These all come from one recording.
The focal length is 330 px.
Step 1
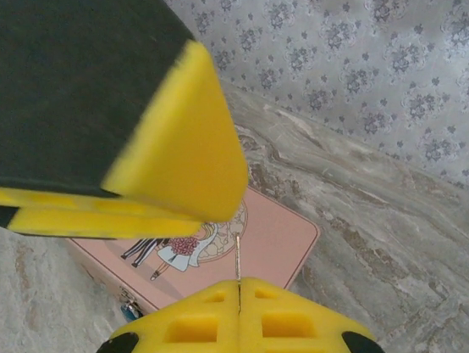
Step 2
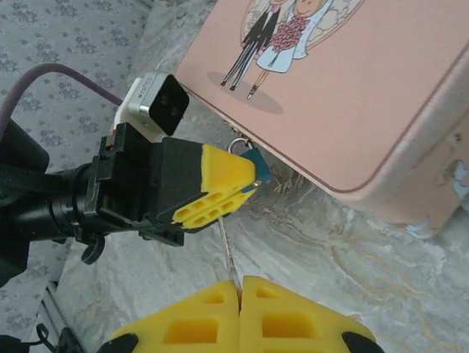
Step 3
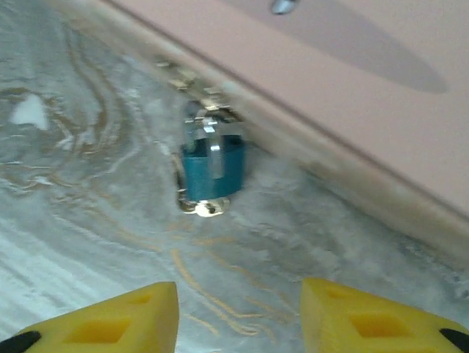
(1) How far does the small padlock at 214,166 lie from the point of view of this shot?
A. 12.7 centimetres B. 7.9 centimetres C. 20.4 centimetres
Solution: A
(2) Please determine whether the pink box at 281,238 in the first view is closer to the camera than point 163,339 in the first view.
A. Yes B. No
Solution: B
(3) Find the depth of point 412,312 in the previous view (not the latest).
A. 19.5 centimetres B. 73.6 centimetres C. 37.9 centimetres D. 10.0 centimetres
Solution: A
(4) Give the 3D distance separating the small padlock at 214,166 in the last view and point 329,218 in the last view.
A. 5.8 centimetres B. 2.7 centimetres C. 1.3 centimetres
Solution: A
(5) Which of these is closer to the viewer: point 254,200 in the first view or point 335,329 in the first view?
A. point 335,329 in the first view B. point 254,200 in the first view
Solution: A
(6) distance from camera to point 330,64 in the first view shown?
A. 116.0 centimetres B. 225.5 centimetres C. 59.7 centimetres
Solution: C
